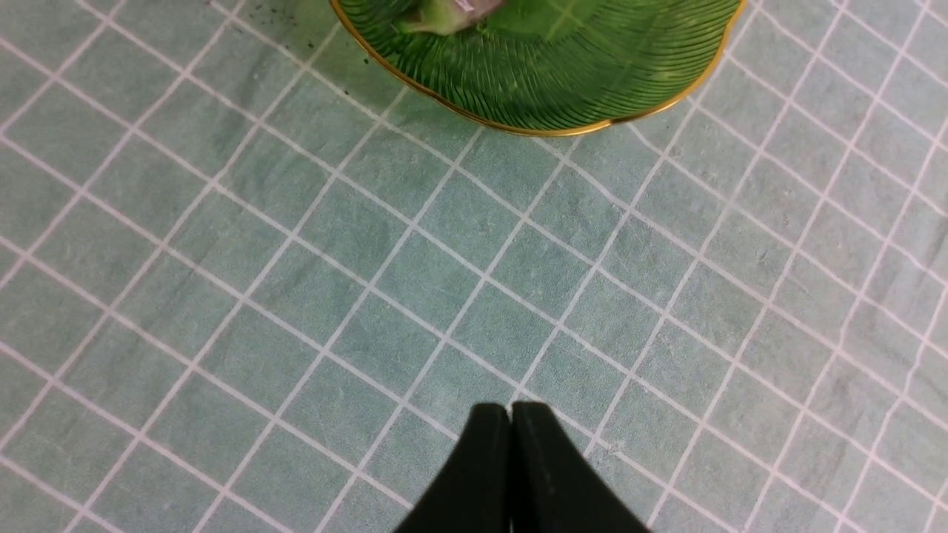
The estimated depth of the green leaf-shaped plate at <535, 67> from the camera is 38.8 centimetres.
